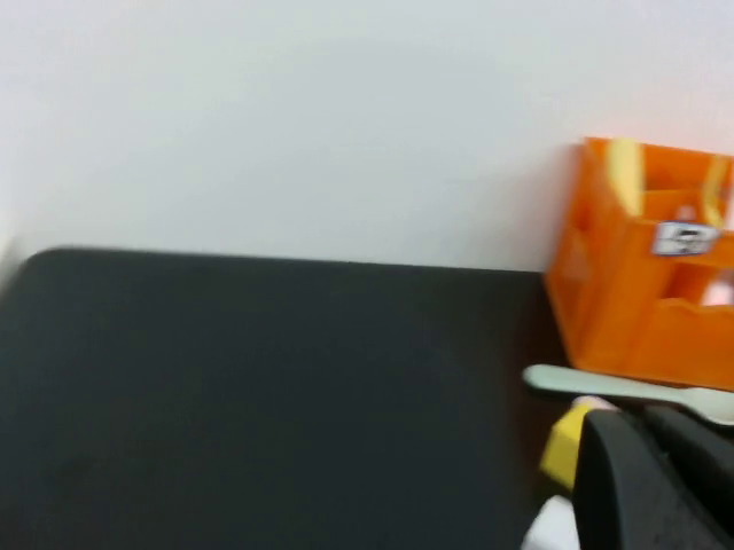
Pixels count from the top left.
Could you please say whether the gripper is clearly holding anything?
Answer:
No, the gripper isn't clearly holding anything, though a yellow object and a white object can be seen beside it.
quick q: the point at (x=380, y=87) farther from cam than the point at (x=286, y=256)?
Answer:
nope
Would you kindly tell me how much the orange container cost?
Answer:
I'm sorry, but the photo doesn't show what the orange container cost, so I can't tell.
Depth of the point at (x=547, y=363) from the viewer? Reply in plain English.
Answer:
I'd say 501 mm.
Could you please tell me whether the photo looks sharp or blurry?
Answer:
The photo looks rather blurry, with soft edges on the objects.
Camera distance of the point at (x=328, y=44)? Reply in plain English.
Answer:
489 mm, roughly.
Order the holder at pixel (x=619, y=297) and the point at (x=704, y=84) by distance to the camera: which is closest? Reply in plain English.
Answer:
The holder at pixel (x=619, y=297) is in front.
